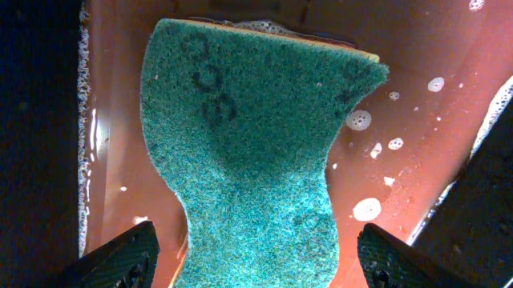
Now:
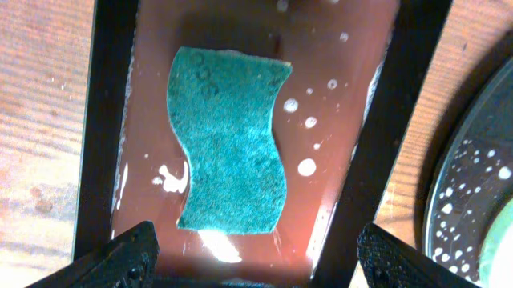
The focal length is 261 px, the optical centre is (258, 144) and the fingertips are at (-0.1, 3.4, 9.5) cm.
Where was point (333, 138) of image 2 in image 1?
[420, 170]
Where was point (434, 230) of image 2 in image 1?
out of view
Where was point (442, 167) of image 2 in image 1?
out of view
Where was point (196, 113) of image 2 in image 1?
[195, 148]
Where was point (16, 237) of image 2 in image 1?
out of view
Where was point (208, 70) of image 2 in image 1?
[216, 71]
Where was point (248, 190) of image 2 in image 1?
[278, 263]
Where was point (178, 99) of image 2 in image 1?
[161, 122]
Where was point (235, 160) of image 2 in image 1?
[261, 223]
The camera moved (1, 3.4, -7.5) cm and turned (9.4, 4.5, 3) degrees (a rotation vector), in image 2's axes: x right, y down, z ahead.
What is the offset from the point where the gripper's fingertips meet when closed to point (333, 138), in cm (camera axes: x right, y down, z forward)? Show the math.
In image 1: (420, 170)
Lens distortion: small
Corrected for the turn = (420, 170) rotated by (-9.4, -4.5, -3) degrees = (399, 204)
Parallax in x = 399 − 333 = 66 px
Pixels from centre = 399 − 258 = 141 px
Depth = (focal length × move right − pixels from centre × move ahead) / parallax = (261 × 1 − 141 × (-7.5)) / 66 = (261 − (-1057.5)) / 66 = 1318.5 / 66 = 20.0 cm
Right of the camera = (x − centre x) × depth / focal length = (333 − 258) × 20.0 / 261 = 5.7 cm
Down from the camera = (y − centre y) × depth / focal length = (138 − 144) × 20.0 / 261 = -0.5 cm
Offset = (right, down, depth) − fingertips = (5.7, -0.5, 20.0) − (-0.1, 3.4, 9.5) = (5.8, -3.9, 10.5) cm
Between the fingers? no
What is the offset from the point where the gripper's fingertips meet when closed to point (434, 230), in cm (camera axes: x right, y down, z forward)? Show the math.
In image 1: out of view, so can't triangulate
Estimated depth ≈ 23.1 cm
Right of the camera ≈ 15.7 cm
Down from the camera ≈ 7.7 cm
Offset = (right, down, depth) − fingertips = (15.7, 7.7, 23.1) − (-0.1, 3.4, 9.5) = (15.8, 4.3, 13.6) cm
Between the fingers? no
